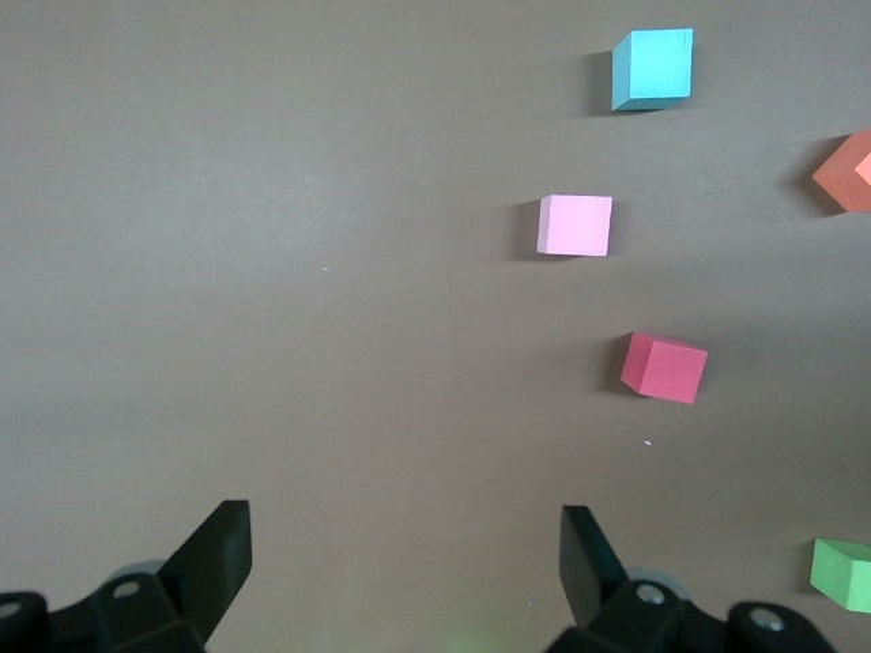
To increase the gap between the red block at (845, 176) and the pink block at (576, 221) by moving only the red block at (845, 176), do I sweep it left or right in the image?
Right.
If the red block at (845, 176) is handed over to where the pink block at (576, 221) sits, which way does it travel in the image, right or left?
Left.
